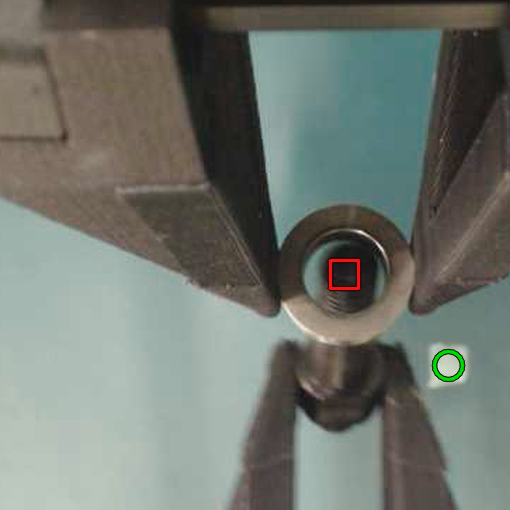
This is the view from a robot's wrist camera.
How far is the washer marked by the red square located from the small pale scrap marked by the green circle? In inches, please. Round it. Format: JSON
{"estimate_in": 4}
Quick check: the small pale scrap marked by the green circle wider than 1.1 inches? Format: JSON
{"estimate": false}
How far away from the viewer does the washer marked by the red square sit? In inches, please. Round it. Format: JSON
{"estimate_in": 6}
